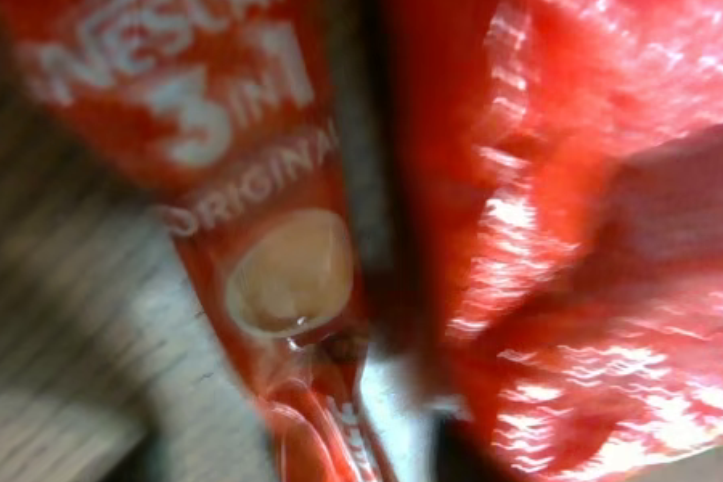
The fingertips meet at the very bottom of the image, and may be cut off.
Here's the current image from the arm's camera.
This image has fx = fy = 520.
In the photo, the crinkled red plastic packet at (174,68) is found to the left of the gripper.
